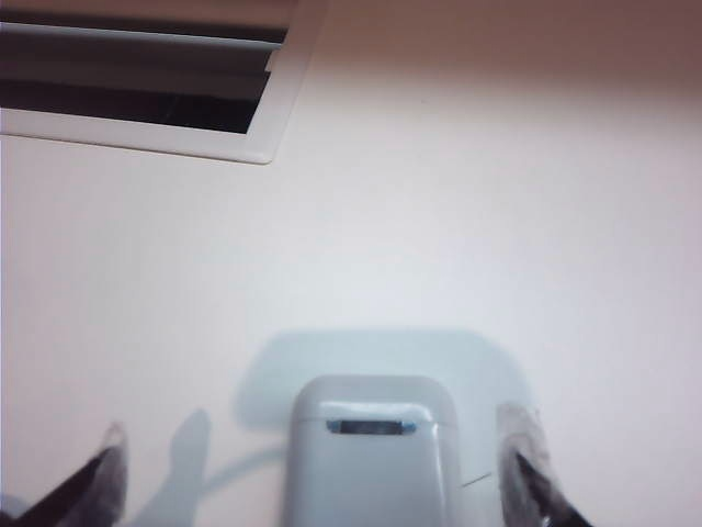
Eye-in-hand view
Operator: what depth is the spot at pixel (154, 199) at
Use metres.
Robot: 0.190 metres.
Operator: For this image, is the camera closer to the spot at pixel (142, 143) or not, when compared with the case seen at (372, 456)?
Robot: No.
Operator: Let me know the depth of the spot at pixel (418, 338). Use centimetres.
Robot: 15.6 centimetres.
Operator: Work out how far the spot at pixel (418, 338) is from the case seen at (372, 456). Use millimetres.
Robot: 45 millimetres.
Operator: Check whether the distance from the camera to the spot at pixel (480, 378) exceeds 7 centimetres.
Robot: Yes.
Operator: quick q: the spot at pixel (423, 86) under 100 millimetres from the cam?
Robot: No.
